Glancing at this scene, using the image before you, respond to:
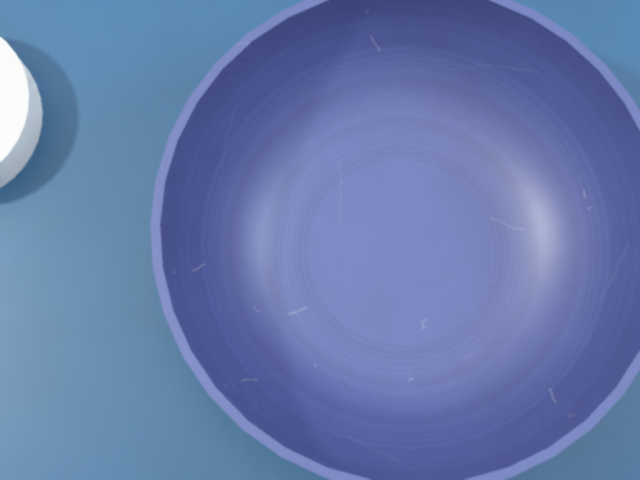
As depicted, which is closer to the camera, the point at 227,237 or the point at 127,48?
the point at 227,237

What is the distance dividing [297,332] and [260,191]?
0.167 feet

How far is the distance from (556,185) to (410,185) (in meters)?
0.051

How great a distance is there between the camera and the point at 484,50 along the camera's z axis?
0.352 meters

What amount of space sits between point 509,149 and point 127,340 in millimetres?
151

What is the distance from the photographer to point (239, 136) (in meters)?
0.351

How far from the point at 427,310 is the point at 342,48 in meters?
0.096

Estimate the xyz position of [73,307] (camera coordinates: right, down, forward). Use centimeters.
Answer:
(-8.7, 2.4, 36.3)

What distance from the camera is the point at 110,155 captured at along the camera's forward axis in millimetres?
374

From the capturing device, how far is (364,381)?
13.84 inches

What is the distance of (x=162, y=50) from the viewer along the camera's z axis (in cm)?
38.1

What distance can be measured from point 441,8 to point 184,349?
14.1 centimetres

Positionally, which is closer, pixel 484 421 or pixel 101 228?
pixel 484 421

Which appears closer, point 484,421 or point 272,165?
point 484,421

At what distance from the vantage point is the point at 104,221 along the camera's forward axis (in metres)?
0.369

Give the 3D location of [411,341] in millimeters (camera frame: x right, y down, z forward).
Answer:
(32, 35, 358)

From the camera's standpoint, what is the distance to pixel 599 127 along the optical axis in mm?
341

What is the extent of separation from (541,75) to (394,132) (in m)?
0.056

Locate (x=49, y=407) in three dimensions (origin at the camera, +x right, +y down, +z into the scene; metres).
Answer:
(-0.094, 0.058, 0.356)

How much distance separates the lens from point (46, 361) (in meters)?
0.359

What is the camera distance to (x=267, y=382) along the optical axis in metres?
0.337
